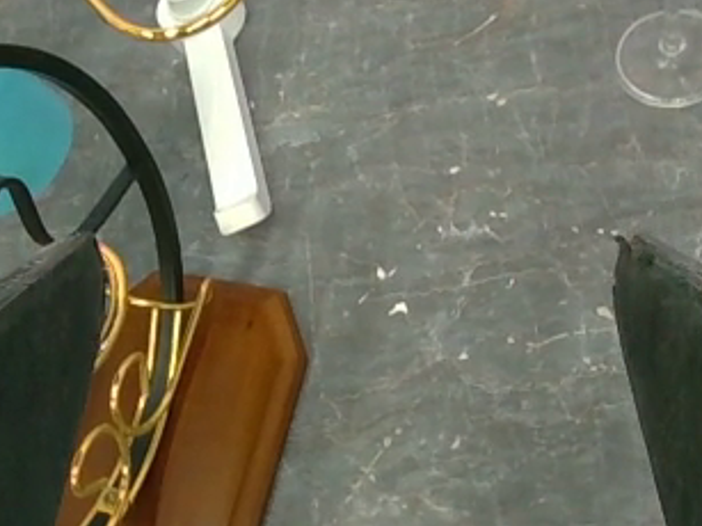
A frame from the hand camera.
The depth of pixel (517,24) is 55.1 centimeters.
In camera coordinates, pixel (234,193) has a depth of 54.1 centimeters.
Straight-line distance, pixel (344,24) to pixel (284,257): 17.1 centimeters.
From where the picture was taken, pixel (696,408) is about 11.5 centimeters away.
